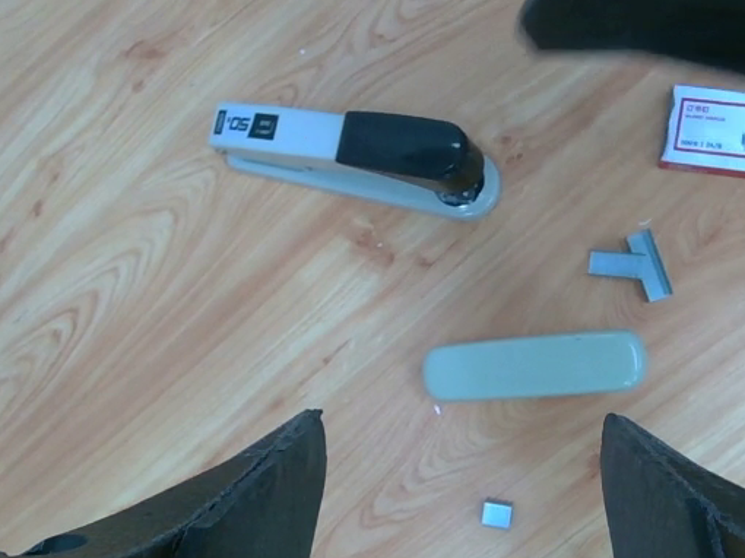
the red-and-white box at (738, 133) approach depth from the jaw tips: 19.7 cm
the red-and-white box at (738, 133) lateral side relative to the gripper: Right
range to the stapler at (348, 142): 29.4 cm
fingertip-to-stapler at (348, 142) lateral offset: 5.5 cm left
